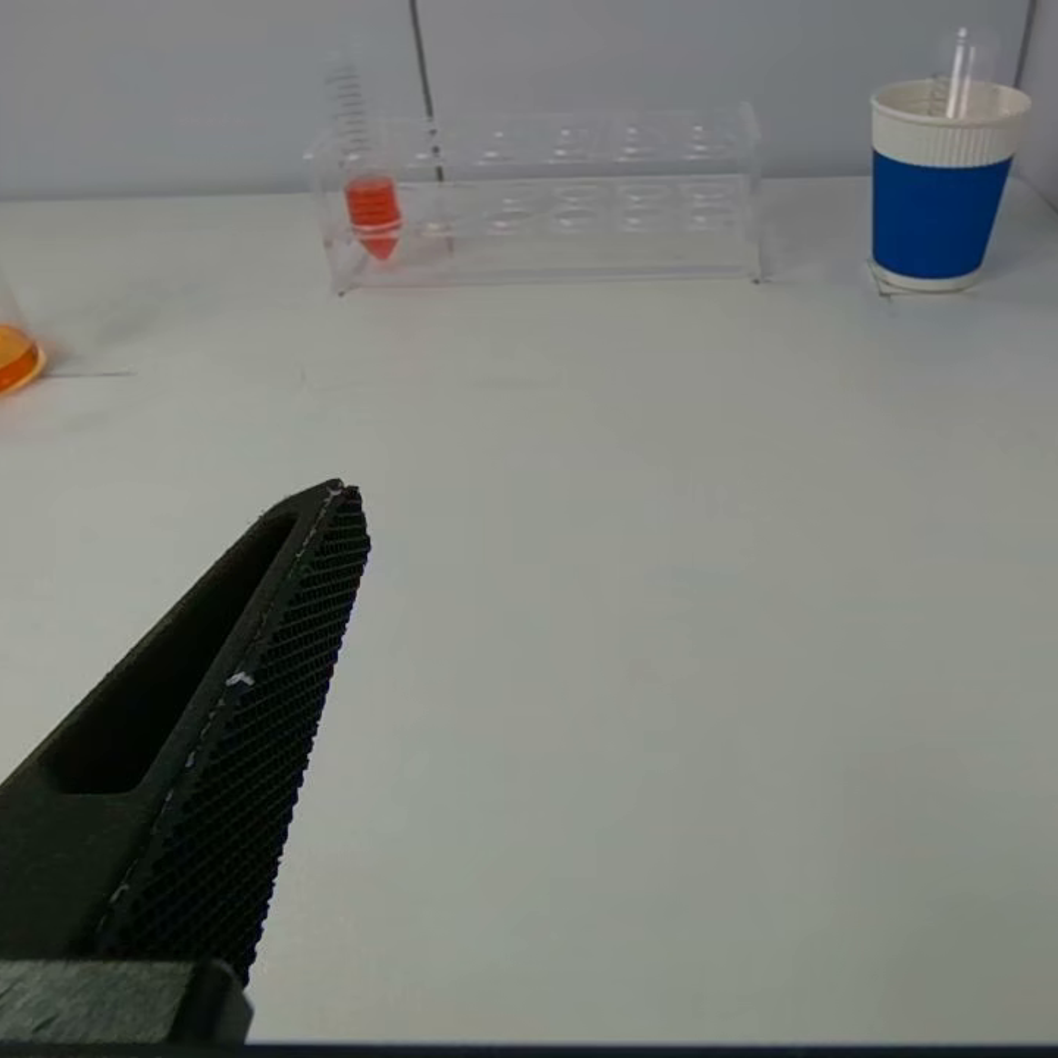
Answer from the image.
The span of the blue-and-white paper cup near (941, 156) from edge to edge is 6.3 cm.
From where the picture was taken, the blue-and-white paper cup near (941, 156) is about 45.4 cm away.
